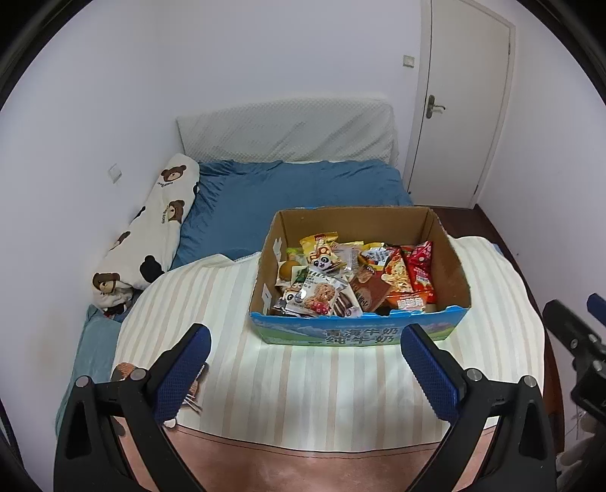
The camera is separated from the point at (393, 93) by 50.3 in.
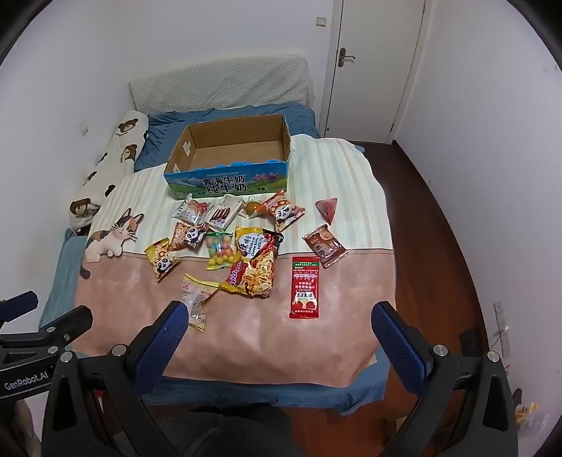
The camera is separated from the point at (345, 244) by 21.6 in.
